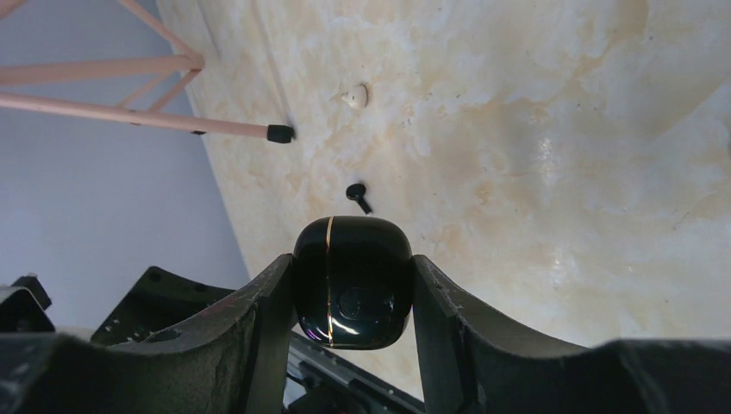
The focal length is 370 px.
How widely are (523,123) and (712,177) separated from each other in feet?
0.269

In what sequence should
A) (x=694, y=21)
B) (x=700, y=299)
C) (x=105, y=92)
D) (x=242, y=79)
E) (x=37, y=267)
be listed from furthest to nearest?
(x=105, y=92) → (x=37, y=267) → (x=242, y=79) → (x=700, y=299) → (x=694, y=21)

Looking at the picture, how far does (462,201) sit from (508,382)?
0.206m

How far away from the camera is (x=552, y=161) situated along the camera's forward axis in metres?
0.194

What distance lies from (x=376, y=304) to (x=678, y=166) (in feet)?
0.452

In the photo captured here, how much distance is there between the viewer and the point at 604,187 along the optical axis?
178 millimetres

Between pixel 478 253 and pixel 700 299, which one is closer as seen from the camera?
pixel 700 299

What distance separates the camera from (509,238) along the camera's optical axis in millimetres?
230

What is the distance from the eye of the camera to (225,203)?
70.6 centimetres

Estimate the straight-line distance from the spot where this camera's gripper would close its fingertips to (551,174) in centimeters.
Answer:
11.9

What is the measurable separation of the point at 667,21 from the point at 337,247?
153mm

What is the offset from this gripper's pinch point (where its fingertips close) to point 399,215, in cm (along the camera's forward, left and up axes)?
(15.8, -3.2, 1.6)

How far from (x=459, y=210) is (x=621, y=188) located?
100 millimetres

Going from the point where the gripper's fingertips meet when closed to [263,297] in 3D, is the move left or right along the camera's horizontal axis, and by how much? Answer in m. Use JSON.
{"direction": "left", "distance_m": 0.022}

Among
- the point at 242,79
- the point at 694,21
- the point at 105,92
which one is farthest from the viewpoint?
the point at 105,92

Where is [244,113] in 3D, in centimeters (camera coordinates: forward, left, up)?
(49.9, 16.3, 12.9)

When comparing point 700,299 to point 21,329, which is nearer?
point 700,299

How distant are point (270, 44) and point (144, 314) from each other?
0.930 ft

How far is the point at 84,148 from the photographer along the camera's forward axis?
633 millimetres

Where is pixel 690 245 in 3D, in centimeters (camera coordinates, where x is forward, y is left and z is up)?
(15.8, -13.9, -1.5)

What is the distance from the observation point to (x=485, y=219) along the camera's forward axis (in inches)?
9.44

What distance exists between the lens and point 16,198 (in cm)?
58.3

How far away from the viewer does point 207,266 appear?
2.435 feet

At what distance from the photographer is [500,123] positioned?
8.27 inches

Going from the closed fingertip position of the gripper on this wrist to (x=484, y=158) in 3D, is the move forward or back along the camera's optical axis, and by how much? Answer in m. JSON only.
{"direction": "forward", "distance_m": 0.077}

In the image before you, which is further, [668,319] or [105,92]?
[105,92]

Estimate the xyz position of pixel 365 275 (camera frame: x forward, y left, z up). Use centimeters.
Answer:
(12.8, 0.0, -2.3)
